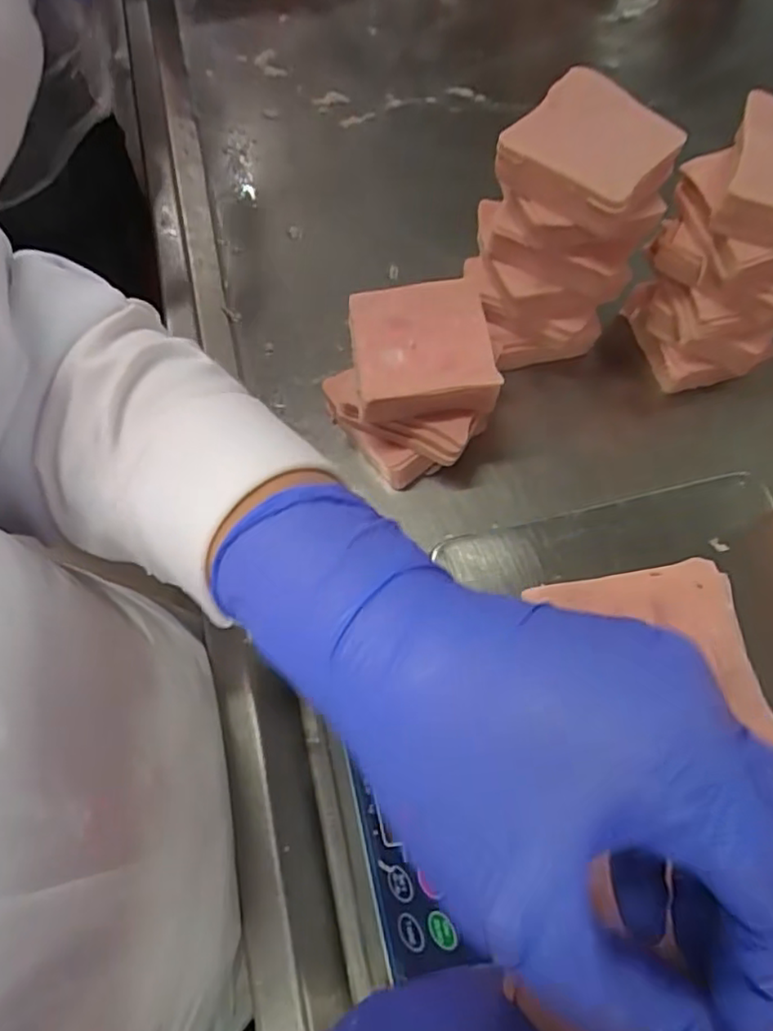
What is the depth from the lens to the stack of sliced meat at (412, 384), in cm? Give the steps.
Opposite edges: (404, 285), (404, 489)
Actual span across the line of sight ≈ 14.0 cm
Span in pixels = 489 − 285 = 204 px
Focal length ≈ 640 px
Distance = focal length × actual span ÷ span in pixels = 640 × 14.0 ÷ 204 = 43.9 cm
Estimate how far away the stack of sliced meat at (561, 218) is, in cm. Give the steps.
Opposite edges: (641, 103), (498, 370)
Actual span across the line of sight ≈ 21.8 cm
Span in pixels = √((641 − 498)² + (370 − 103)²) = 303 px
Distance = focal length × actual span ÷ span in pixels = 640 × 21.8 ÷ 303 = 46.0 cm
